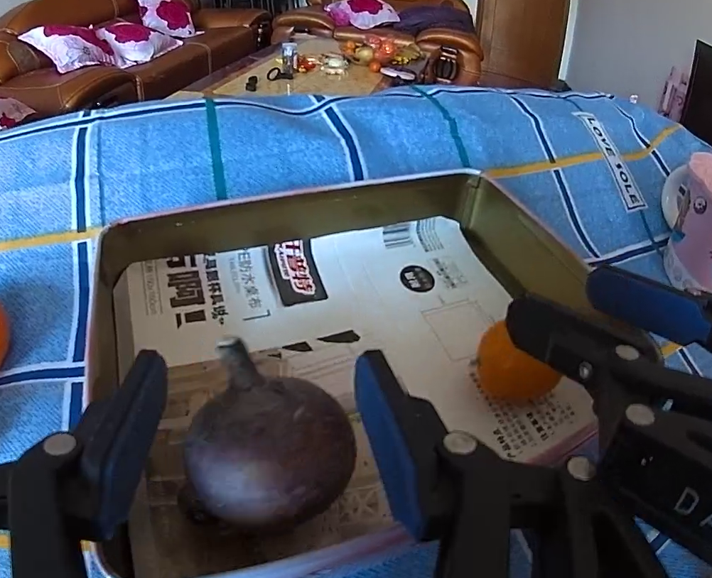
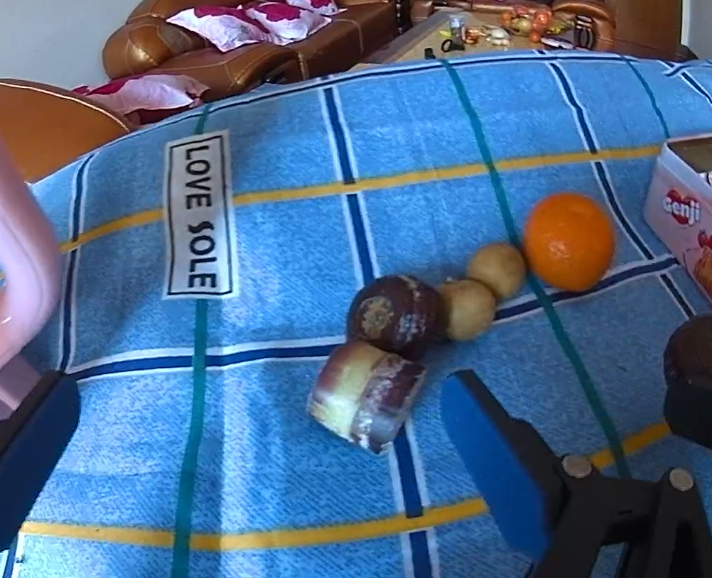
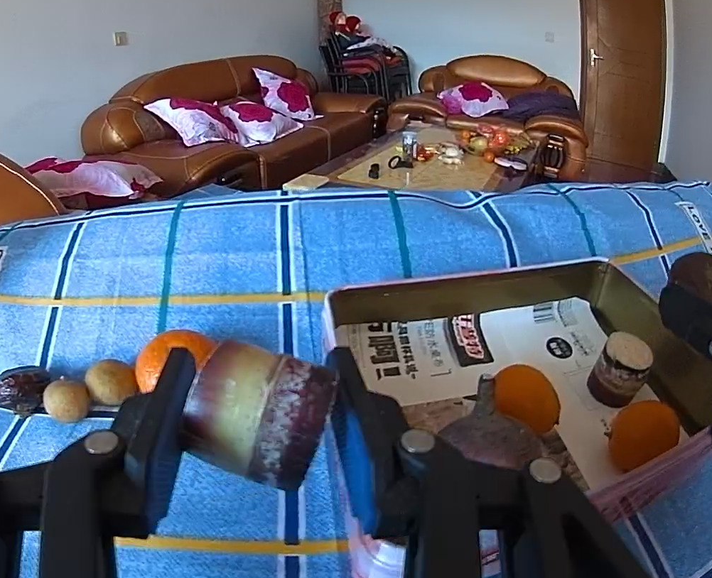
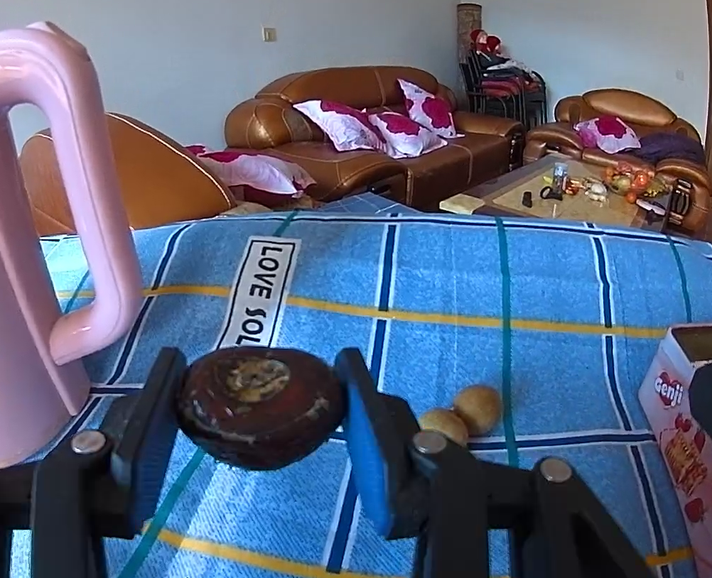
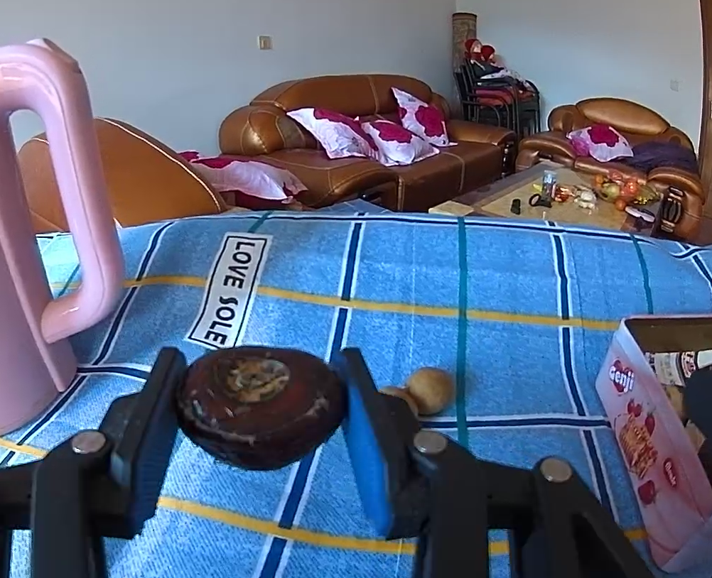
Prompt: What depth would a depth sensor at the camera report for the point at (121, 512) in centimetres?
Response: That's 6.0 centimetres.

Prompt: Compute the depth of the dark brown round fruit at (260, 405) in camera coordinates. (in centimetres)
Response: Maybe 9.7 centimetres.

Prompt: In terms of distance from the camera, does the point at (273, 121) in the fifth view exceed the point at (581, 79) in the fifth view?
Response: no

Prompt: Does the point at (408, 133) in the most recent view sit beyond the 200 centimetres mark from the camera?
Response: yes

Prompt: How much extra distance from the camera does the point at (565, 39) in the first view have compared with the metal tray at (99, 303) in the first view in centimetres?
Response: 324.0 centimetres more distance.

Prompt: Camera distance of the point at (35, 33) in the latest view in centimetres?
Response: The depth is 133.4 centimetres.

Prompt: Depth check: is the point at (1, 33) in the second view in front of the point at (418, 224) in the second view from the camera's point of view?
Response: no

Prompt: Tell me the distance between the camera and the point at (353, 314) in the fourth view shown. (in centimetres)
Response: The depth is 26.7 centimetres.

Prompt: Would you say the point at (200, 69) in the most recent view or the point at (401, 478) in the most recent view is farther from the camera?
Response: That would be the point at (200, 69) in the most recent view.

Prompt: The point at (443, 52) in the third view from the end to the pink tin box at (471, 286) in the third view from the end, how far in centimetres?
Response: About 416.6 centimetres, straight-line.

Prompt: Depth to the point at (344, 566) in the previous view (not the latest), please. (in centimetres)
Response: About 15.2 centimetres from the camera.

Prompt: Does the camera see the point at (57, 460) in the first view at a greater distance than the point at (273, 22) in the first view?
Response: no

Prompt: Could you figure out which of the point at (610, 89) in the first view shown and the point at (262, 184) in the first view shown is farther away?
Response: The point at (610, 89) in the first view shown sits farther back.

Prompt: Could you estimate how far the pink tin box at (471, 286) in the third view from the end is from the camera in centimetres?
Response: The camera is 25.9 centimetres from the pink tin box at (471, 286) in the third view from the end.

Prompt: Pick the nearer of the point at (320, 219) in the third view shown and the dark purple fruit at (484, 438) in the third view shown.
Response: The dark purple fruit at (484, 438) in the third view shown is closer to the camera.

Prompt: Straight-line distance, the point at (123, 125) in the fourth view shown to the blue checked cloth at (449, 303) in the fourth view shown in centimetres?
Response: Straight line: 103.2 centimetres.

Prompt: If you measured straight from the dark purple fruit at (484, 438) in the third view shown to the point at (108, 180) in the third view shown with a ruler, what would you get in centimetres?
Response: Straight line: 135.1 centimetres.

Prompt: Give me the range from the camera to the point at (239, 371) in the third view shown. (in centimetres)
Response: Looks like 9.1 centimetres.

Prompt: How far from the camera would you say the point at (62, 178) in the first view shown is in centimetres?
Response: Its depth is about 19.6 centimetres.

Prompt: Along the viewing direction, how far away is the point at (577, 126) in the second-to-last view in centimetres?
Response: Its depth is about 294.4 centimetres.

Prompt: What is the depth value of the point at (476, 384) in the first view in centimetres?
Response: It's roughly 18.6 centimetres from the lens.

